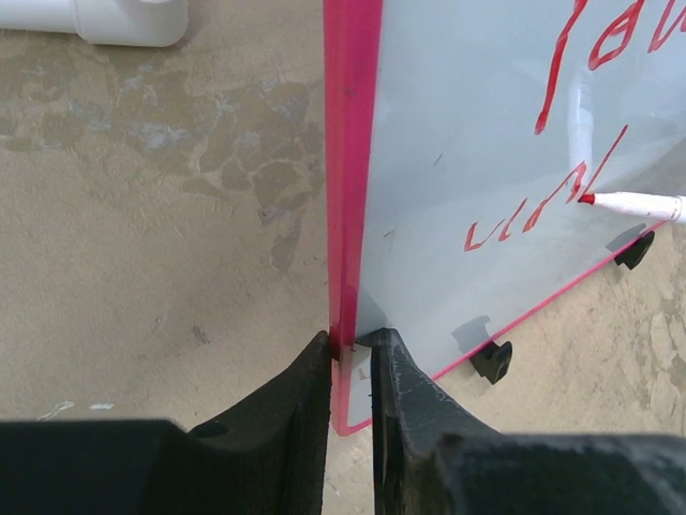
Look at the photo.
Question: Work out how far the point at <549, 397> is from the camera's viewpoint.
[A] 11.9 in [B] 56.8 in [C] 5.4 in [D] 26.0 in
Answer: [A] 11.9 in

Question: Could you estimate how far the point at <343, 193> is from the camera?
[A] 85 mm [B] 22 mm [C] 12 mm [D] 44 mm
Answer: [A] 85 mm

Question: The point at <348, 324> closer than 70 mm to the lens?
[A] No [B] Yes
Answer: [A] No

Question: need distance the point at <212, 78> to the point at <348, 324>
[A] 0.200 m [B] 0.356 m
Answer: [A] 0.200 m

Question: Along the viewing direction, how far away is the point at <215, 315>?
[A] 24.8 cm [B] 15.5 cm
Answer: [A] 24.8 cm

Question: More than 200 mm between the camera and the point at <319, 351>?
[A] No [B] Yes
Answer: [A] No

